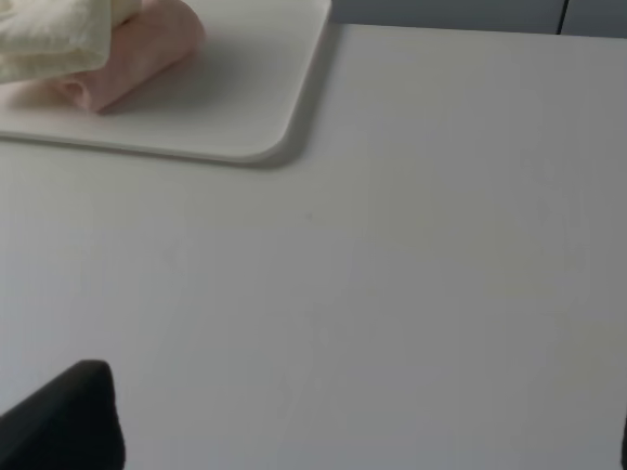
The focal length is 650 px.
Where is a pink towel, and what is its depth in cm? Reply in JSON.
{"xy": [167, 30], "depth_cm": 58.7}
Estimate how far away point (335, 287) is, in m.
0.45
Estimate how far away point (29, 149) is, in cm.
54.6
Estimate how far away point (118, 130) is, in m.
0.56
